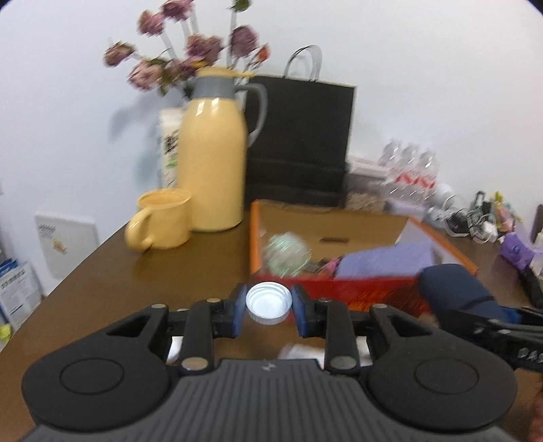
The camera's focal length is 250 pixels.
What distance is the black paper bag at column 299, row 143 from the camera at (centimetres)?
about 56.3 cm
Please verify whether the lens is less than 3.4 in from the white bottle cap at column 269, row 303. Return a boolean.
false
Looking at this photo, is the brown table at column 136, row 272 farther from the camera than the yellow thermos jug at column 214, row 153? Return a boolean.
false
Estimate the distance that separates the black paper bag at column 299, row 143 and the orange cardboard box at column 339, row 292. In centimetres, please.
about 40.2 cm
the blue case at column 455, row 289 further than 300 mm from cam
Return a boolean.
false
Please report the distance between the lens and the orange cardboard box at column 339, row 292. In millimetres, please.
about 260 mm
